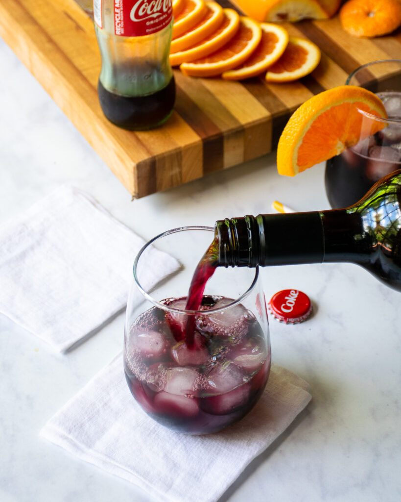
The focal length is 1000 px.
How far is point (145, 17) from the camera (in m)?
0.765
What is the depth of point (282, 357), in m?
0.708
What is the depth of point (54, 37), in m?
0.934
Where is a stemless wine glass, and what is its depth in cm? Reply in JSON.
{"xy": [212, 335], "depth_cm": 62.3}
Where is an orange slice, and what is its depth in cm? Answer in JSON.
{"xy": [327, 127], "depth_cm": 75.0}
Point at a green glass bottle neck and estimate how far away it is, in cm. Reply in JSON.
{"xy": [292, 239], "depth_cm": 59.1}
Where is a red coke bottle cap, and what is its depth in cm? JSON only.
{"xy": [291, 306], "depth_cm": 73.6}
